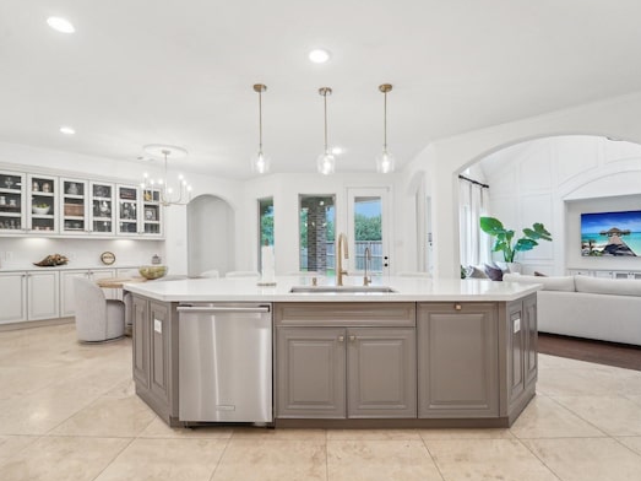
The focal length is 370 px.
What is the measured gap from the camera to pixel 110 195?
239 inches

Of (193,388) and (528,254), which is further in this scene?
(528,254)

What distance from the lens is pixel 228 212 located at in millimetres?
8347

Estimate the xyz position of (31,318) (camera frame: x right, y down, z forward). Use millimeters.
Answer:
(-4043, 1093, 5138)

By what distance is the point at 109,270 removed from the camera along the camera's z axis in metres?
5.95

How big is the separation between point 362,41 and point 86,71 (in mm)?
2272

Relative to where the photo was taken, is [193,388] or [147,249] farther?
[147,249]

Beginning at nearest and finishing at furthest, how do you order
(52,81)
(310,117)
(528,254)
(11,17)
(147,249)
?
1. (11,17)
2. (52,81)
3. (310,117)
4. (147,249)
5. (528,254)

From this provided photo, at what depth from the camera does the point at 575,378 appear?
122 inches

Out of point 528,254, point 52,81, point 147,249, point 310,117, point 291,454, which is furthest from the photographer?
point 528,254

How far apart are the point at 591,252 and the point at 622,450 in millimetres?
6914

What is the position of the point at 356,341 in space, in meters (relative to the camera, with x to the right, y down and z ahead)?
(0.22, 0.62, 2.24)

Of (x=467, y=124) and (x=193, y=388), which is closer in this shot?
(x=193, y=388)

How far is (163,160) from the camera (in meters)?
5.95

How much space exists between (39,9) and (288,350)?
2.61m

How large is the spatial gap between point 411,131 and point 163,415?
159 inches

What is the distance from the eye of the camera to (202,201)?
323 inches

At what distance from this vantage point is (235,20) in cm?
240

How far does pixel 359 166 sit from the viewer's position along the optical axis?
260 inches

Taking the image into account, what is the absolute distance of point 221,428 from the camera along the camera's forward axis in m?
2.31

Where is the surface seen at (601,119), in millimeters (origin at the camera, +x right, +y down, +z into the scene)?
(2809, -1204, 3667)

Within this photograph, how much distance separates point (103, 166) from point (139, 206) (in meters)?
0.83

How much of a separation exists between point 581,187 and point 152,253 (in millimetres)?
8587
